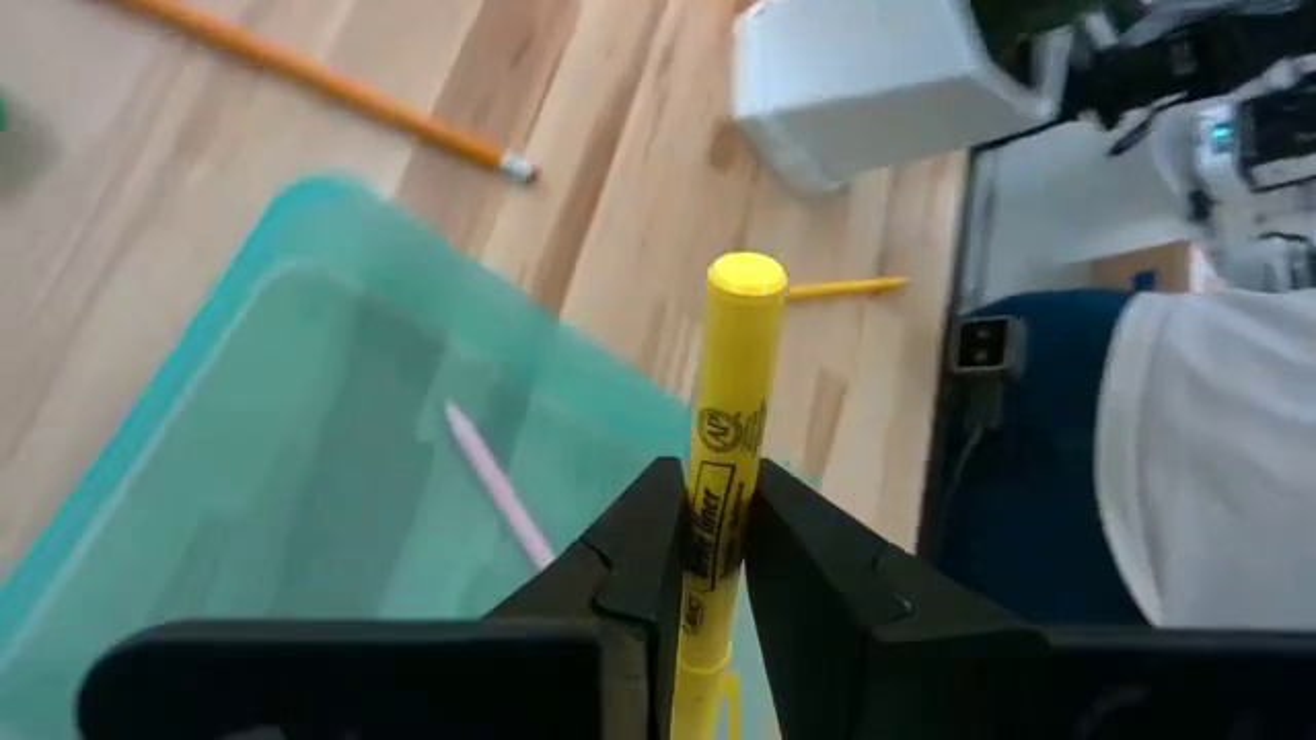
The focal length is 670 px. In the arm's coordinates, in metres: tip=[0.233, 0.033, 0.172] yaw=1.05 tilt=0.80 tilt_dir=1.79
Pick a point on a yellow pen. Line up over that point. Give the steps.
Yellow pen: pixel (720, 442)
Spot straight below the gripper: (397, 485)
Offset right in the image ~ -0.015 m (measured parallel to the ground, though from here the point appears right of the landing spot)
Offset up in the image ~ 0.006 m
Image right, in the arm's axes = (cos(yaw), sin(yaw)) = (cos(1.05), sin(1.05)) = (0.498, 0.867)
Image up, in the arm's axes = (-sin(yaw), cos(yaw)) = (-0.867, 0.498)
Move = offset right * image right + offset up * image up = -0.015 * (0.498, 0.867) + 0.006 * (-0.867, 0.498) = (-0.013, -0.010) m
New position = tip + move = (0.233, 0.033) + (-0.013, -0.010) = (0.220, 0.023) m
Distance to move = sqrt((-0.013)**2 + (-0.010)**2) = 0.016 m
Lined up to begin with (within 0.02 m)? 0.016 < 0.02, so yes
